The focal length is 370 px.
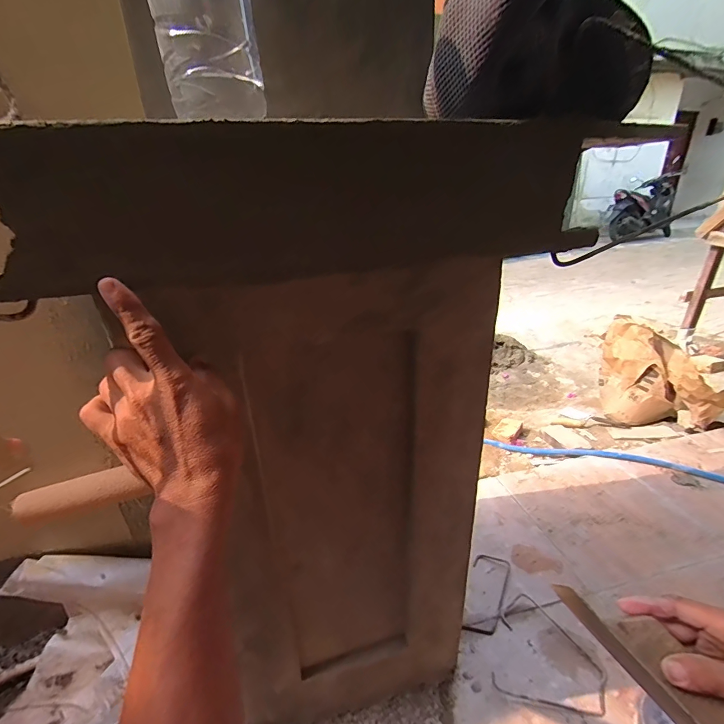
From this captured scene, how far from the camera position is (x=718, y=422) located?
1.240m

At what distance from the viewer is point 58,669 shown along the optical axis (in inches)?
23.84

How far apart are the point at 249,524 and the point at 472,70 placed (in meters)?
0.465

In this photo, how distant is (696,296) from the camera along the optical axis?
6.088 ft

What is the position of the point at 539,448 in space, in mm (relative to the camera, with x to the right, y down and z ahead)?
(608, 296, 1280)

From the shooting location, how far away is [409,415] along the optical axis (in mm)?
418

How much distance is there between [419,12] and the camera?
0.328m

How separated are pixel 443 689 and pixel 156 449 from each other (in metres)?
0.684

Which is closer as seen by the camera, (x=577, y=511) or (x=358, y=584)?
(x=358, y=584)

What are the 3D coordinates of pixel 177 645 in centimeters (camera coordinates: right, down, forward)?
(-10.5, 16.2, 21.3)

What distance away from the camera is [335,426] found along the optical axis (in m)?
0.408

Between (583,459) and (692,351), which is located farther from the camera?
(692,351)

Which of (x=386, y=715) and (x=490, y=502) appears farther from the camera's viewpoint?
(x=490, y=502)

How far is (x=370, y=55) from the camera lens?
0.338 m

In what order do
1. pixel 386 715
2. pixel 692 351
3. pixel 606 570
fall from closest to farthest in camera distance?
pixel 386 715 → pixel 606 570 → pixel 692 351

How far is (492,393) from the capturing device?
1.935m

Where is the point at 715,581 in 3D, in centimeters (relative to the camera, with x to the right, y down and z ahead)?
(74.4, 46.3, 78.9)

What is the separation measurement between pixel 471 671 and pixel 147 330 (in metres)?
0.782

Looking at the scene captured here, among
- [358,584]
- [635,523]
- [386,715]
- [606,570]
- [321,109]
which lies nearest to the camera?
[321,109]

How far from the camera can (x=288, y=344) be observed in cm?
35.0

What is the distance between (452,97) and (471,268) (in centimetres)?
14.0

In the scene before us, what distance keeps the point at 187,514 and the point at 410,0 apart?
44.7 cm

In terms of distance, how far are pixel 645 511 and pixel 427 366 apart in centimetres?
95.5
